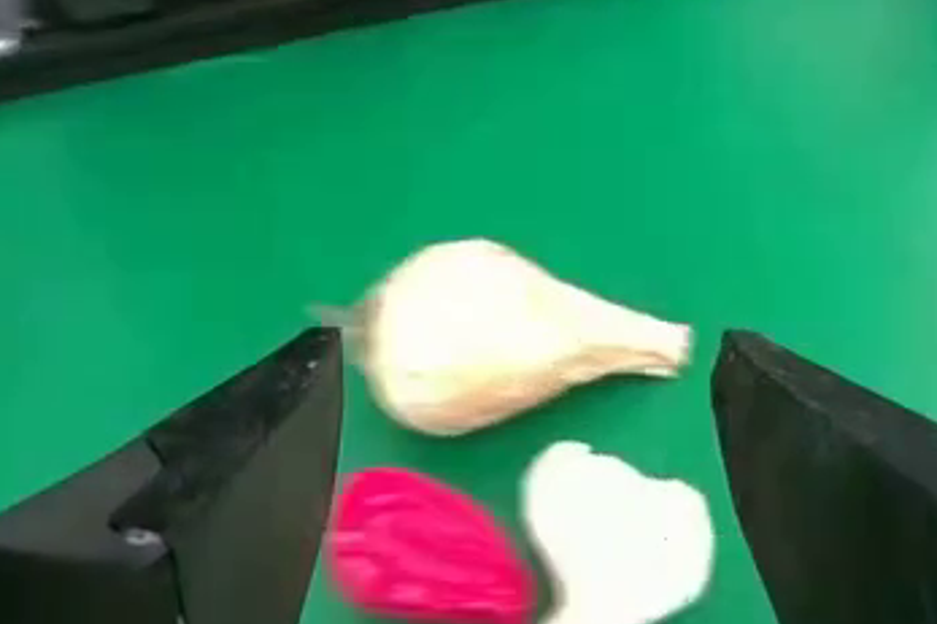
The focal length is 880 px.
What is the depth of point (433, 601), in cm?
15.2
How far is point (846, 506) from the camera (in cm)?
7.5
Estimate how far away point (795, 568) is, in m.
0.086
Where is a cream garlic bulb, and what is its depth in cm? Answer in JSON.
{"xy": [506, 339], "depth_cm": 17.4}
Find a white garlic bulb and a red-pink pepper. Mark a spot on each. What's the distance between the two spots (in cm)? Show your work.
White garlic bulb: pixel (617, 544), depth: about 15.3 cm
Red-pink pepper: pixel (427, 544), depth: about 15.7 cm
Gap in the image plane: about 3.3 cm
Depth gap = 15.7 - 15.3 = 0.4 cm
Distance = sqrt(gap in the image plane^2 + depth gap^2) = sqrt(3.3^2 + 0.4^2) = 3.3 cm
